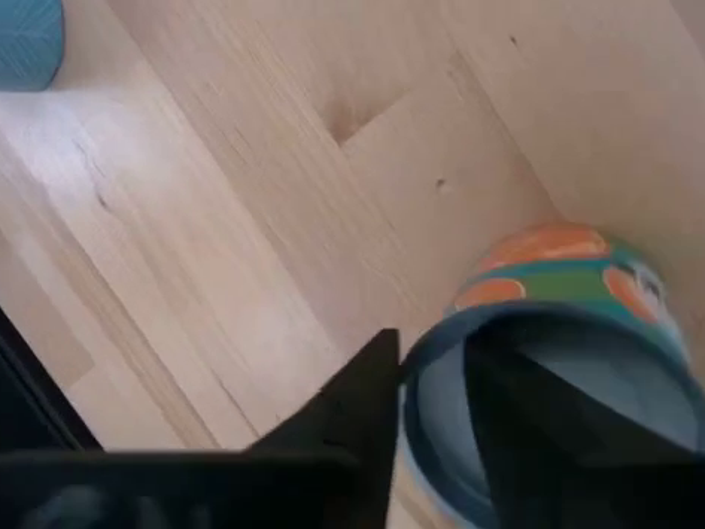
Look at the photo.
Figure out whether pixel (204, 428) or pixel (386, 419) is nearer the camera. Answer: Pixel (386, 419), by the look of it.
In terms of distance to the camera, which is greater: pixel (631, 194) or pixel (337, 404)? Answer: It would be pixel (631, 194).
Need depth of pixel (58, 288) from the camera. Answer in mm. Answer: It's about 249mm away.
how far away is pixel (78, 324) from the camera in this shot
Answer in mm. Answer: Pixel (78, 324) sits about 253mm away.
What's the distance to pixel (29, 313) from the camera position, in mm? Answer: The camera is 269mm from pixel (29, 313).
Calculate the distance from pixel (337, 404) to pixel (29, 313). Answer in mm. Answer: I get 263mm.
